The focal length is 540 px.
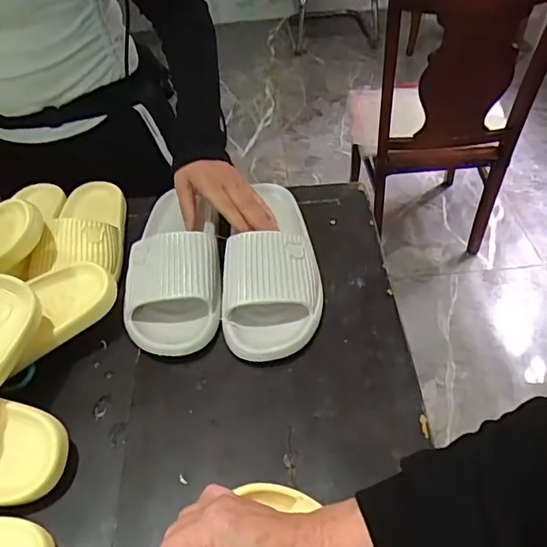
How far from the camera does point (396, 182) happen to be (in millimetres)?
2124

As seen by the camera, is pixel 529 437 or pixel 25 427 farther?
pixel 25 427

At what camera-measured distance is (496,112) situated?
1.520 metres

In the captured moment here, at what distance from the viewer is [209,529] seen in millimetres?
339

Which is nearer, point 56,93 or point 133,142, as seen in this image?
point 56,93

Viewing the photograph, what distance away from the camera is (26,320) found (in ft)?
1.697

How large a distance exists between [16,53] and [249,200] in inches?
14.86

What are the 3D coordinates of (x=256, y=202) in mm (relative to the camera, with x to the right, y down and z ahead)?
(-21, -87, 656)

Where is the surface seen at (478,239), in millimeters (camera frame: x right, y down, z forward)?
(744, -124, 1951)

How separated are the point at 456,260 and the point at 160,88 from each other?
1322 mm

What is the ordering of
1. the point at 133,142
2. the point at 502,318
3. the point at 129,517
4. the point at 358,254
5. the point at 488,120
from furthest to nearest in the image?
the point at 502,318 → the point at 488,120 → the point at 133,142 → the point at 358,254 → the point at 129,517

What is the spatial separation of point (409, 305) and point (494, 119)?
620mm

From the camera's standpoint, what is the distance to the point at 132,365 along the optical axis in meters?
0.567

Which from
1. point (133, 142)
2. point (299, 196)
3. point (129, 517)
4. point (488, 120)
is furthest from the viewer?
point (488, 120)

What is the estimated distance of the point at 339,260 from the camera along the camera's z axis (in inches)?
25.74

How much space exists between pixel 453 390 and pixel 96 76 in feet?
4.177

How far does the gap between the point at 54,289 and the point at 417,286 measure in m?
1.420

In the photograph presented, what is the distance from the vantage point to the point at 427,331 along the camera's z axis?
1697 mm

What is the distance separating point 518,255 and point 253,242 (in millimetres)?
1589

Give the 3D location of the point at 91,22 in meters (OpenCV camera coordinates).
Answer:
(-0.247, -0.341, 0.727)

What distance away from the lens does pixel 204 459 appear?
1.596ft

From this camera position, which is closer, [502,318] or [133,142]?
[133,142]

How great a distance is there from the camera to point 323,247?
26.20 inches
